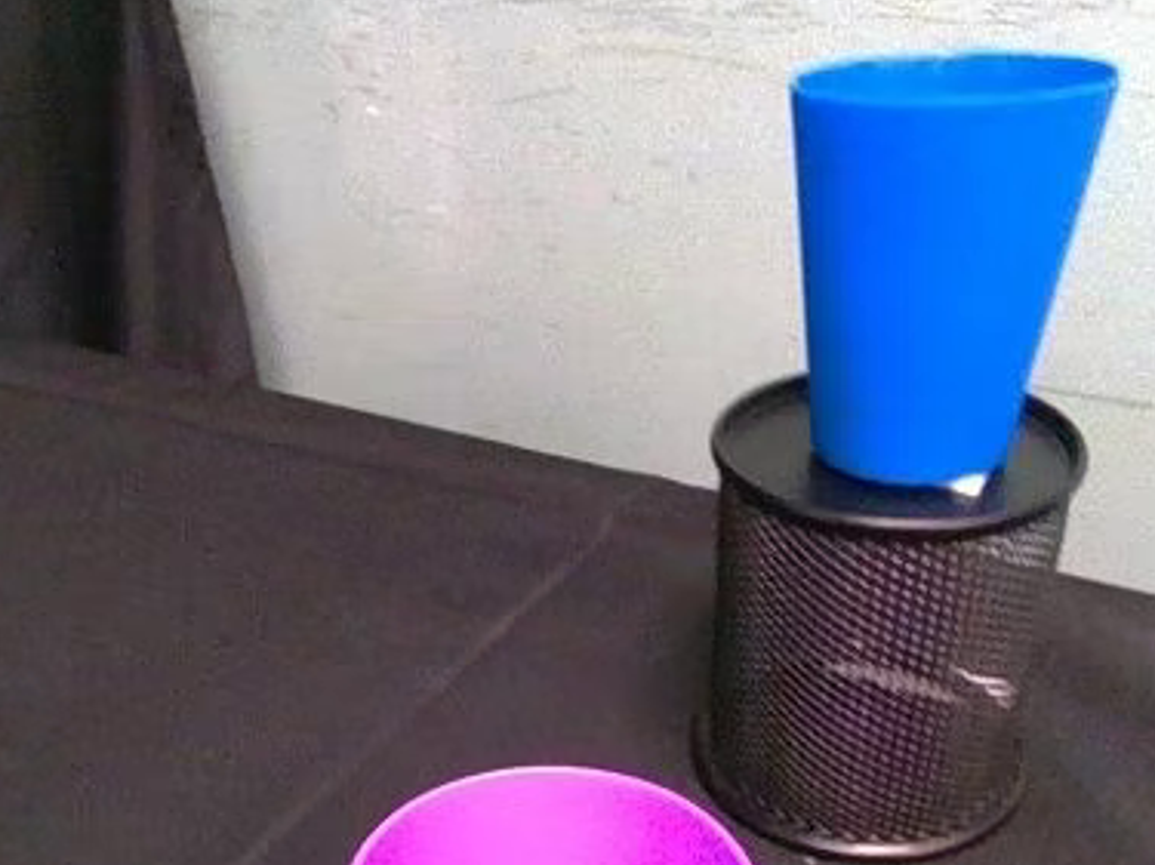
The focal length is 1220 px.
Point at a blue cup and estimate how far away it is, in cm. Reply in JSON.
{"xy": [940, 167], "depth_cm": 22.5}
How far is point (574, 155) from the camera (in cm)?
74.1
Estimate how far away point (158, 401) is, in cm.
59.6
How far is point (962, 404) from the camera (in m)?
0.255
